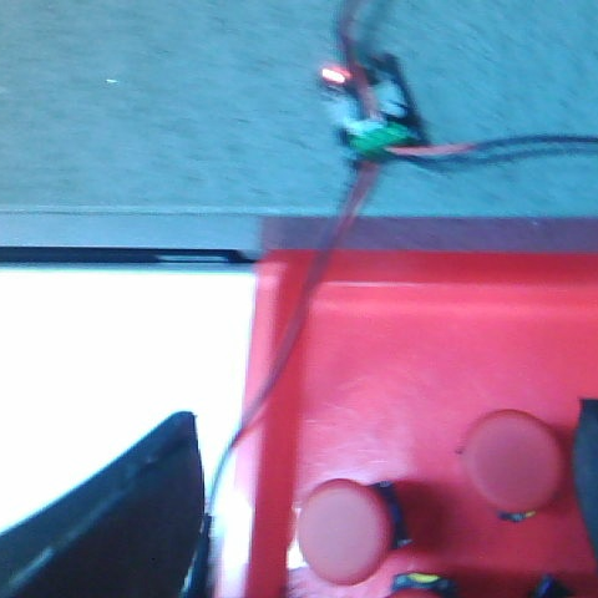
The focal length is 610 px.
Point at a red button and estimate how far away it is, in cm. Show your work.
Pixel: (344, 530)
Opposite edges: (303, 507), (385, 556)
Apparent span = sqrt((385 - 303)^2 + (556 - 507)^2) = 96 px
Real span ≈ 3.5 cm
Distance from the camera = focal length * real span / apparent span = 610 * 3.5 / 96 = 22.2 cm
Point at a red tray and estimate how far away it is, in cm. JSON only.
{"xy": [419, 343], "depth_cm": 32.5}
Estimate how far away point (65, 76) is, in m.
0.284
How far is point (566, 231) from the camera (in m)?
0.252
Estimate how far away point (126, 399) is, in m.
0.335
